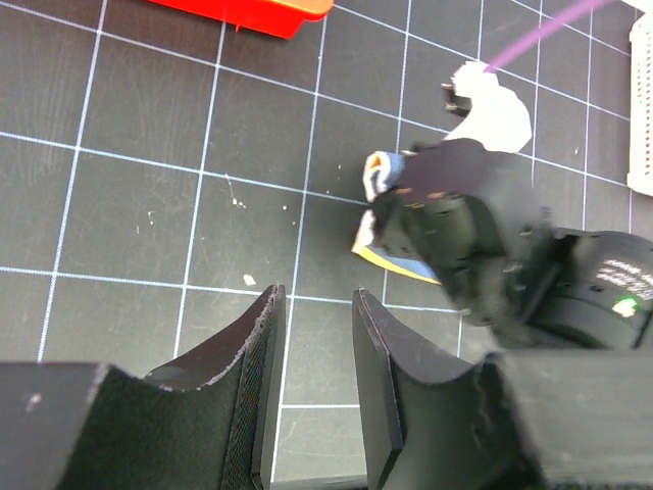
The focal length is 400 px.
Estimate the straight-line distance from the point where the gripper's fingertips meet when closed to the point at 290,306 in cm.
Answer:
26.0

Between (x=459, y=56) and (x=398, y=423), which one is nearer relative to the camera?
(x=398, y=423)

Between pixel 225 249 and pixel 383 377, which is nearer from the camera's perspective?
pixel 383 377

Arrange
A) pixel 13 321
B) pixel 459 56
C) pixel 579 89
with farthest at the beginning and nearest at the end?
pixel 579 89, pixel 459 56, pixel 13 321

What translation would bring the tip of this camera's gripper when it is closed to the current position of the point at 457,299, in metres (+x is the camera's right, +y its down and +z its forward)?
(0.086, 0.015, 0.106)

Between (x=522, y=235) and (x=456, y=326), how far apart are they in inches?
11.25

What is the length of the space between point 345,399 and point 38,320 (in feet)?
0.954

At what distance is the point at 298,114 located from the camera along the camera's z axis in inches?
16.54

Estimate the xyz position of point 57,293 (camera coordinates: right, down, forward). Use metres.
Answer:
(-0.225, 0.038, 0.330)

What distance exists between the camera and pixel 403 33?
1.563 ft

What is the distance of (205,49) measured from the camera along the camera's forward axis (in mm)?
388

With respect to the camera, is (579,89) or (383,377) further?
(579,89)

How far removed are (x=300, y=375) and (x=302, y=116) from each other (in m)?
0.267

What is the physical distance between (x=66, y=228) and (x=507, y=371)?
1.259 feet

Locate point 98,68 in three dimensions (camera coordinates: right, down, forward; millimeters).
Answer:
(-203, -158, 352)

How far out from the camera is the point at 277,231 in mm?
404

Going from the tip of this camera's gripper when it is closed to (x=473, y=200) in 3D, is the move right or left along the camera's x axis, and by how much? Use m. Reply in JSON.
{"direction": "right", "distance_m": 0.074}

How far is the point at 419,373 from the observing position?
0.231ft

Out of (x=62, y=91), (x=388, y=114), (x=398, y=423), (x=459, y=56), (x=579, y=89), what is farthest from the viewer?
(x=579, y=89)

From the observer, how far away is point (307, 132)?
0.423 meters

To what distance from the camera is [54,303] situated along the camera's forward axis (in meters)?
0.329

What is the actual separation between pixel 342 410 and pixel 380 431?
36.1 cm

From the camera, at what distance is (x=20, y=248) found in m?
0.323

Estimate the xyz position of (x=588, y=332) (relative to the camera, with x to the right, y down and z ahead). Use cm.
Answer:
(12.2, 4.0, 18.5)

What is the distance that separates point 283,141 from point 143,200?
0.483 feet

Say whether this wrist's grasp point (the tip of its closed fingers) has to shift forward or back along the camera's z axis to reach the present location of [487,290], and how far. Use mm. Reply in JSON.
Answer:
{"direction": "forward", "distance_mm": 80}

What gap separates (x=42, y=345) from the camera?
0.324 m
